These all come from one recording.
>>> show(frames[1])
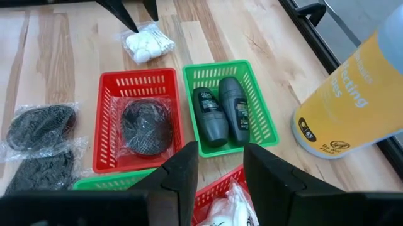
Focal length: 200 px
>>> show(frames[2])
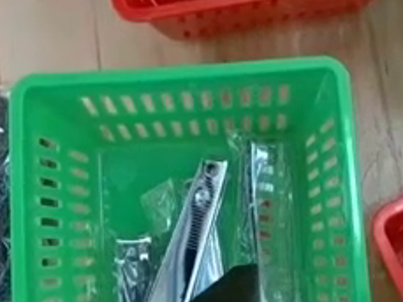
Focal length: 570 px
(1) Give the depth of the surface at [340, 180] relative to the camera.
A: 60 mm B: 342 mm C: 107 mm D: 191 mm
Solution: D
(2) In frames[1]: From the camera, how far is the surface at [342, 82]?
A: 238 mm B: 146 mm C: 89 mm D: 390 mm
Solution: A
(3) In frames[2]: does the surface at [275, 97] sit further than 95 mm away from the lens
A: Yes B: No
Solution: A
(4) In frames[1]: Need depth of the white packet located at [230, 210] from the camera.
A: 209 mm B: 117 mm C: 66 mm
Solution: A
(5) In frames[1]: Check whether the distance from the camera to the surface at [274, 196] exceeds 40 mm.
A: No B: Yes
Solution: B
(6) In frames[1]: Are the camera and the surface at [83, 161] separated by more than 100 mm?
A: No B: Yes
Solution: B
